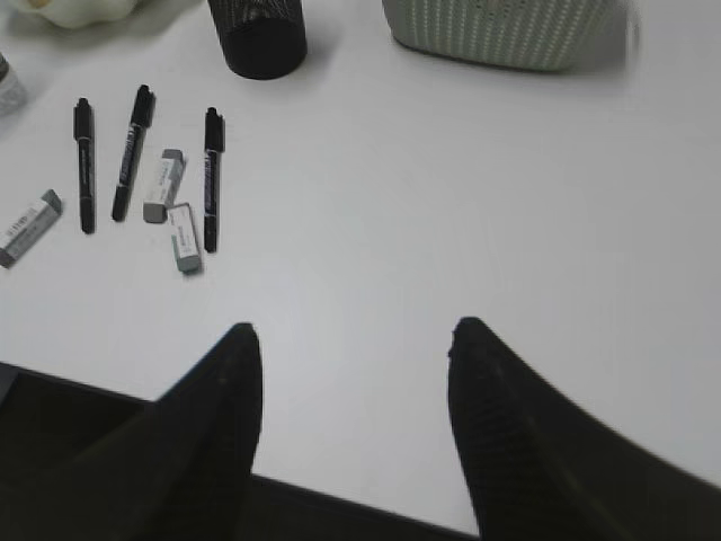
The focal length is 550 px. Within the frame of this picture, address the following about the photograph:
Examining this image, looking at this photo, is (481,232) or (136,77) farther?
(136,77)

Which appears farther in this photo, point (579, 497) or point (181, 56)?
point (181, 56)

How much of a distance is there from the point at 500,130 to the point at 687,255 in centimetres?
16.2

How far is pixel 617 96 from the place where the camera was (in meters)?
0.458

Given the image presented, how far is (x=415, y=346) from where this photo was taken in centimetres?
35.0

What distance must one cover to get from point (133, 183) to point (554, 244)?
12.45 inches

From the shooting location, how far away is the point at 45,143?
1.478 feet

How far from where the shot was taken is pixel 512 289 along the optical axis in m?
0.368

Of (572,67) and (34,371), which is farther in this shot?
(572,67)

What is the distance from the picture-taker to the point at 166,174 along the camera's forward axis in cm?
41.9

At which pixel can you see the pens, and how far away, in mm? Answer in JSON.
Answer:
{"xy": [211, 176], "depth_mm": 421}

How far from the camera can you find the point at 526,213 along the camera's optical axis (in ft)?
1.311

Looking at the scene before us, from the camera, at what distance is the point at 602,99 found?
45.7 centimetres

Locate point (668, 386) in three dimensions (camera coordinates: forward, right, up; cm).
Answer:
(33.1, 18.2, -8.1)

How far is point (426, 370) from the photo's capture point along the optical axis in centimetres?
34.1

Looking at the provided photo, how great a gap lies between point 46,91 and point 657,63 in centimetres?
52.6

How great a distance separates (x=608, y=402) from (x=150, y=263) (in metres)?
0.311

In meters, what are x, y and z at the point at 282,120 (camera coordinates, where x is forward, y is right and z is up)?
(0.458, -0.067, 0.108)
